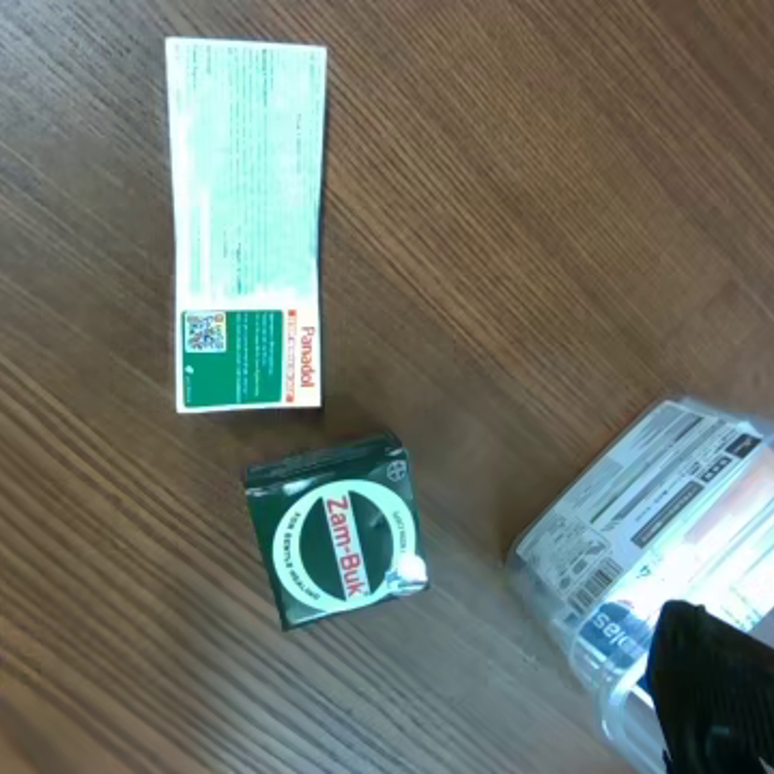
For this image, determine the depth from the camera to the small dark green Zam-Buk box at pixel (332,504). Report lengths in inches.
10.2 inches
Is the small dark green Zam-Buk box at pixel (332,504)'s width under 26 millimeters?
no
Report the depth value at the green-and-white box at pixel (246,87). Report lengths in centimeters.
21.9 centimeters
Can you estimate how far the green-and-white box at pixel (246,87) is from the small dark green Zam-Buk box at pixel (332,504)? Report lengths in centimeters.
14.6 centimeters
